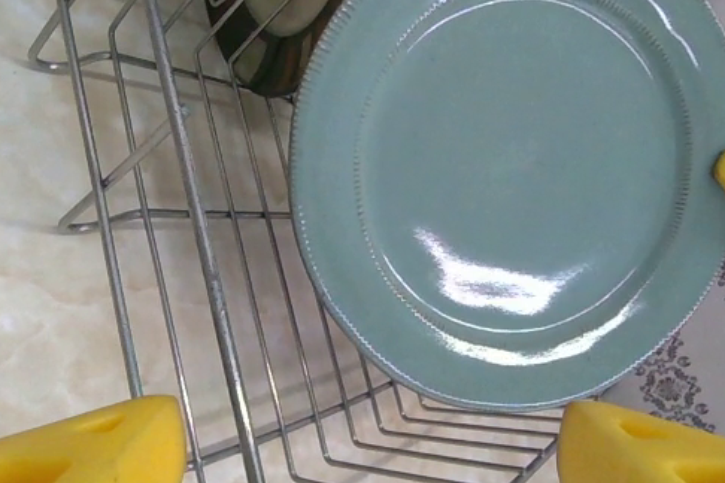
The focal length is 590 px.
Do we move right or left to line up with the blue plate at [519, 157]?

Pretty sure it's right.

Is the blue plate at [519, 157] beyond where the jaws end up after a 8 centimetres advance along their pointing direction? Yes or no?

Yes.

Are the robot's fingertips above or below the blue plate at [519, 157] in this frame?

The robot's fingertips appear below the blue plate at [519, 157] in the frame.

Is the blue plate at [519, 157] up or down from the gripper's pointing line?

Move the gripper down.

